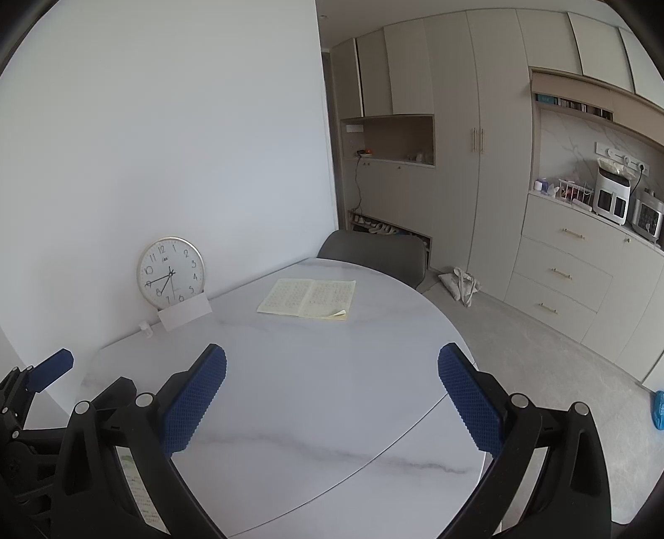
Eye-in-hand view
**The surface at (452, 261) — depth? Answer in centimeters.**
207.4 centimeters

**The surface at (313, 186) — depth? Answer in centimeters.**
103.1 centimeters

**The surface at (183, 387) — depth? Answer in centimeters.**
7.4 centimeters

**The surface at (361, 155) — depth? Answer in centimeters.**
262.3 centimeters

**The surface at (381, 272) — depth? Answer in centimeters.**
101.3 centimeters

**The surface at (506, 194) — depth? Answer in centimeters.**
144.0 centimeters

